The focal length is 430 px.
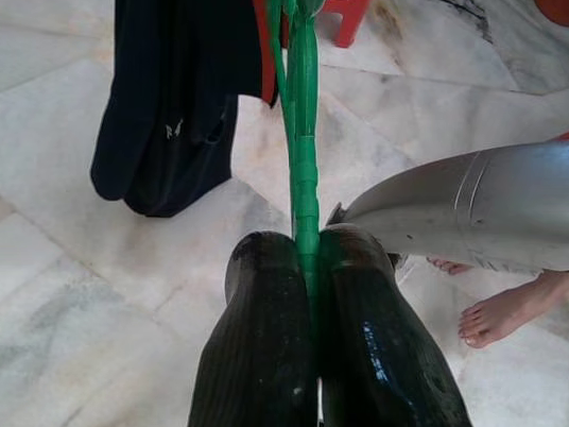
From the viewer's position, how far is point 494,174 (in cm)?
30.2

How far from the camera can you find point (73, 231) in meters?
0.751

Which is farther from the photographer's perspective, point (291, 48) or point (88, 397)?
point (88, 397)

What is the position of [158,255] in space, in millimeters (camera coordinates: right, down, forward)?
(-231, 77, 782)

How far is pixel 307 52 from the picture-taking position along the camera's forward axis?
0.100m

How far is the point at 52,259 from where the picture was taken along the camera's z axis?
725 millimetres

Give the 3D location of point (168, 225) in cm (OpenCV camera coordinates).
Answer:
(-21.9, 2.3, 80.6)

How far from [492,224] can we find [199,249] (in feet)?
1.949

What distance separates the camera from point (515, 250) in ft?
0.994

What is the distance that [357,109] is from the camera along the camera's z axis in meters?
1.037

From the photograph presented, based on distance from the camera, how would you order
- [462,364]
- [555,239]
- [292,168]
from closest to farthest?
[292,168]
[555,239]
[462,364]

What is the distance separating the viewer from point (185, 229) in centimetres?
81.4

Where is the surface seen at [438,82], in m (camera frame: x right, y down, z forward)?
(0.411, -0.348, 1.157)

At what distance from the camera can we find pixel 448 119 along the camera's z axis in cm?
111.7

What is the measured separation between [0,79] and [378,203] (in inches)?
31.32

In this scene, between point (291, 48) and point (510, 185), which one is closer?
point (291, 48)

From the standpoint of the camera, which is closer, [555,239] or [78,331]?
[555,239]

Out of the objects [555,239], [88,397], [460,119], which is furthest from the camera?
[460,119]

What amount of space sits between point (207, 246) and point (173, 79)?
465 mm

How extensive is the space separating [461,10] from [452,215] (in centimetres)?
122.3

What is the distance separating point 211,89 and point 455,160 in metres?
0.219

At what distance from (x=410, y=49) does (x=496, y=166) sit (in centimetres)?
97.8

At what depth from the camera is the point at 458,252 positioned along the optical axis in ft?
1.148
